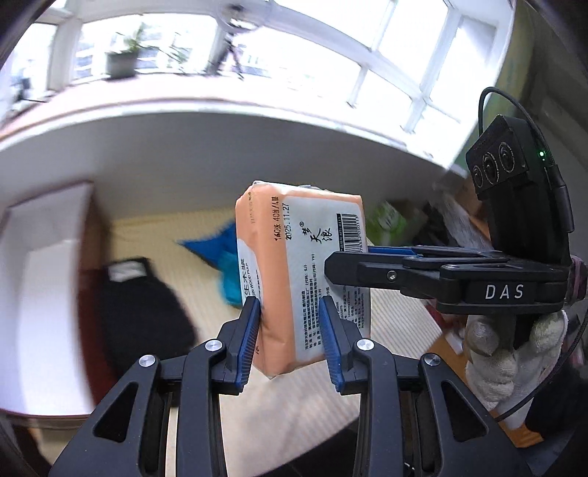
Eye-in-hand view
Q1. Estimate depth: point (x=342, y=156). Answer in cm. Round it. Return JSON.
A1. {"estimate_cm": 46}

Q2. I'd like the distance from the camera to point (x=163, y=85). Answer in cm. Round it. Return JSON.
A2. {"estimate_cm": 40}

Q3. Point (x=393, y=105) is how far from the camera in cm? Round it. Return JSON.
A3. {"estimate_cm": 136}

Q4. How far into the scene is point (x=422, y=99), counting from the camera in cm? Round it. Return JSON.
A4. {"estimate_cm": 136}

Q5. Depth reading at point (x=140, y=201) in cm? Round it. Return JSON.
A5. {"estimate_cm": 31}

Q6. Depth reading at point (x=166, y=107) in cm? Round it. Return JSON.
A6. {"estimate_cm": 24}

